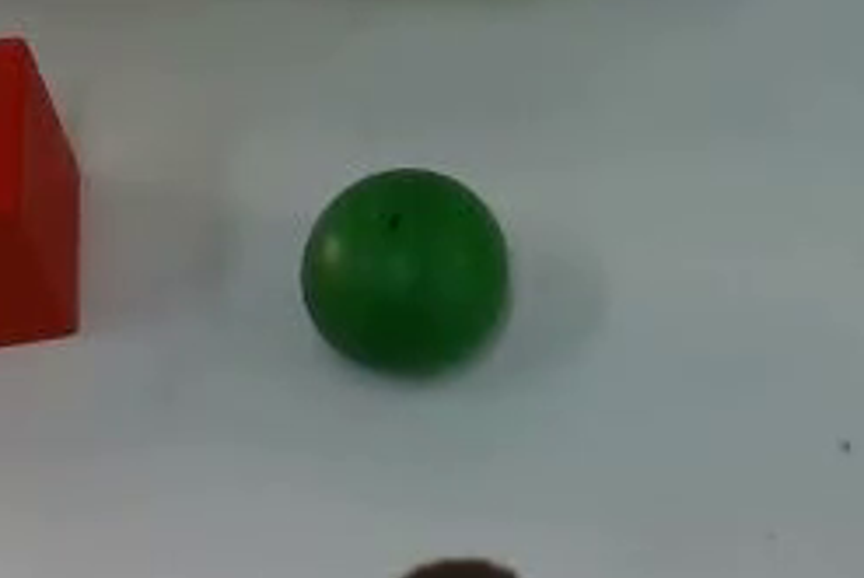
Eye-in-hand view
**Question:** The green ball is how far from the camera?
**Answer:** about 43.7 cm

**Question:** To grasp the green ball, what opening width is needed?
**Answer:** about 4.3 cm

